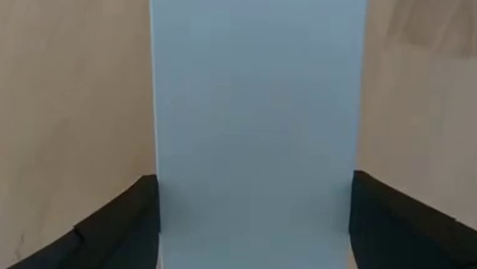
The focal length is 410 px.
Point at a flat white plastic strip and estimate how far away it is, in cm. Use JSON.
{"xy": [261, 58], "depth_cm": 9.4}
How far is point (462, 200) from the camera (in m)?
0.182
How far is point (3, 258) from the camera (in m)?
0.192
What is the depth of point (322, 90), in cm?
9.6
